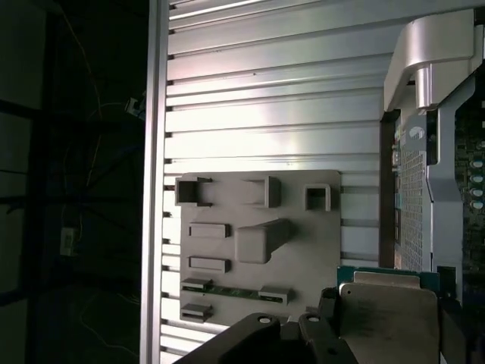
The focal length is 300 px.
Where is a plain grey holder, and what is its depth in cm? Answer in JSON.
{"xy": [256, 240], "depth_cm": 23.4}
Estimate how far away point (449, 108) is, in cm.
18.8
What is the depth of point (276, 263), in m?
0.35
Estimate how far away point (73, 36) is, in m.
1.59
